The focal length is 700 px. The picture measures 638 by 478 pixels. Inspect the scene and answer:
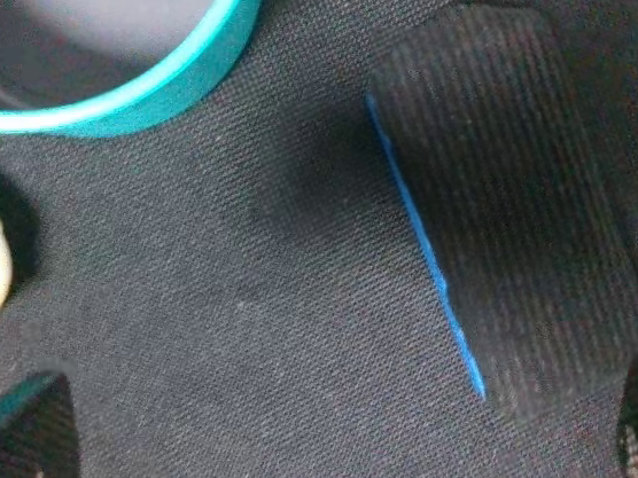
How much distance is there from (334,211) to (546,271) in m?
0.067

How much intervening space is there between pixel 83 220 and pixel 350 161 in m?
0.085

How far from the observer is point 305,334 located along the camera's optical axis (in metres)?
0.225

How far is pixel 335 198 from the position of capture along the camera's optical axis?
0.222 meters

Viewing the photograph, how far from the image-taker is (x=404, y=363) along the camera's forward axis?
22.7 centimetres

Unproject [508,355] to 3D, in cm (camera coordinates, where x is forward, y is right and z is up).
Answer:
(20.4, 5.5, -3.4)

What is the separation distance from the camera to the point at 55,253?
0.219 meters

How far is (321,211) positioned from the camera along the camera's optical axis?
8.76 inches

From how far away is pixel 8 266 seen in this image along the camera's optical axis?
0.207 m

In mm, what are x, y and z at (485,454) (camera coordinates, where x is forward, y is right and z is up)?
(231, 55, -71)

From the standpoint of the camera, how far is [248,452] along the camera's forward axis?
22.6 centimetres

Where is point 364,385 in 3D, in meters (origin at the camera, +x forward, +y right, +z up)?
(0.227, 0.015, -0.048)

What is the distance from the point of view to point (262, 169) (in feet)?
0.724

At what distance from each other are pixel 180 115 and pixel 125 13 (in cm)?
3.4

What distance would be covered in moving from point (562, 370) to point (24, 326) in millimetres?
164

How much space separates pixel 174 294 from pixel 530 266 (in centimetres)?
10.9

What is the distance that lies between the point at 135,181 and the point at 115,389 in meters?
0.065

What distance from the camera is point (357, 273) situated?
0.225 m
